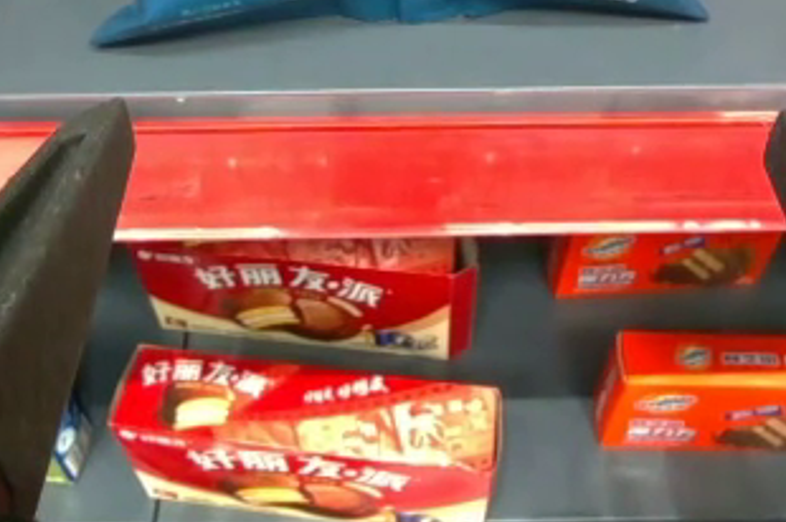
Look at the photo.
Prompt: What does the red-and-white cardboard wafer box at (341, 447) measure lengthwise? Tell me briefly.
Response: Looks like 236mm.

